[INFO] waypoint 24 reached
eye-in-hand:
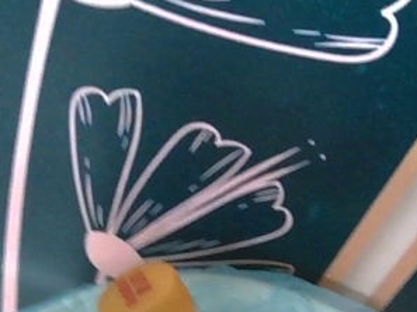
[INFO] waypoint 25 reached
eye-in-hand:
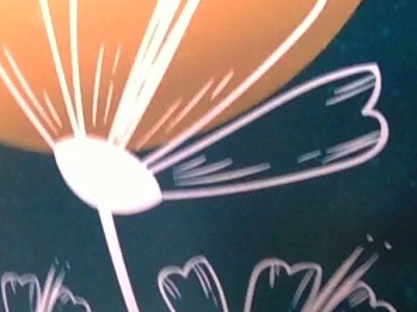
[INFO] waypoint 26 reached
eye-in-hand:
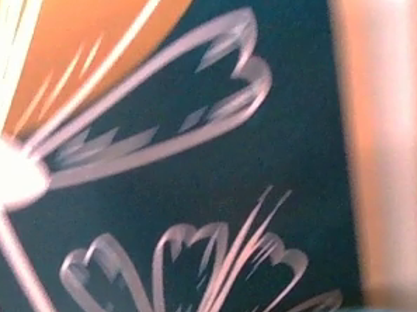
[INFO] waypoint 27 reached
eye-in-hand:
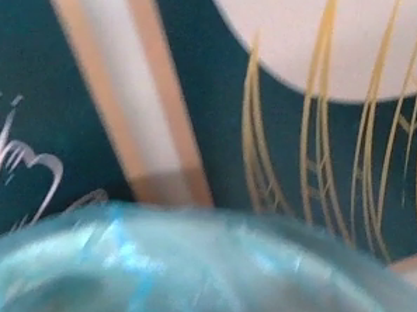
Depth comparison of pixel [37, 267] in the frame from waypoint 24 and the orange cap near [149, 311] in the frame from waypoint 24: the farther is pixel [37, 267] in the frame from waypoint 24.
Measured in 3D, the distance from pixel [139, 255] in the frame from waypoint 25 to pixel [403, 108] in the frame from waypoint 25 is 6.0in.
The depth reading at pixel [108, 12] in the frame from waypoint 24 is 9.6in.
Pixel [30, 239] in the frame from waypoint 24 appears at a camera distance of 12.6in.
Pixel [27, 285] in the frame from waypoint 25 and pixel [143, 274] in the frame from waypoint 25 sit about 2.9in from each other.
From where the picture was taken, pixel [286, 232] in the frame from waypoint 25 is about 11.0in away.
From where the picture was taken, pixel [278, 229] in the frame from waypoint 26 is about 11.2in away.
